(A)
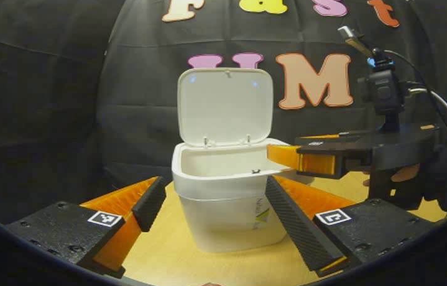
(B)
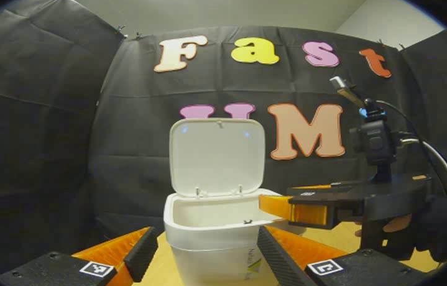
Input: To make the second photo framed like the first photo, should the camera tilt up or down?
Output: down
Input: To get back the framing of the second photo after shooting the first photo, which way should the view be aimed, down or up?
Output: up
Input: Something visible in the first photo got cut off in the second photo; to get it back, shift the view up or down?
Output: down
